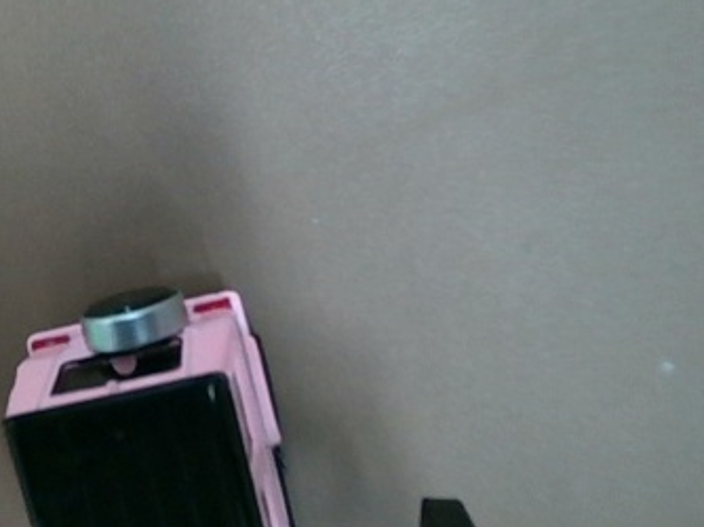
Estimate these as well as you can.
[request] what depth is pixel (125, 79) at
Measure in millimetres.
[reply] around 176 millimetres
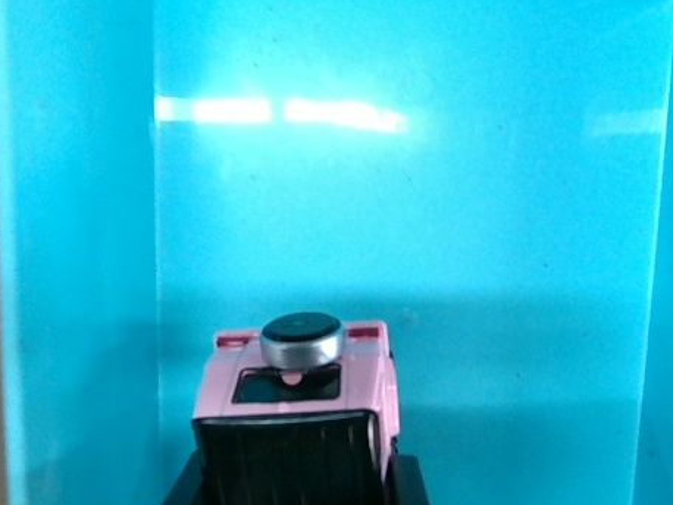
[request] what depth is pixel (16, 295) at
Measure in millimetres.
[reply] around 147 millimetres
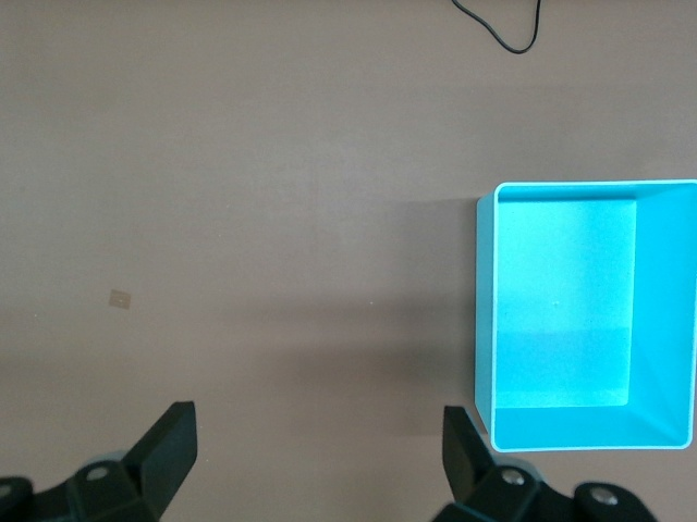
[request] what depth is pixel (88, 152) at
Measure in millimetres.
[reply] around 574 millimetres
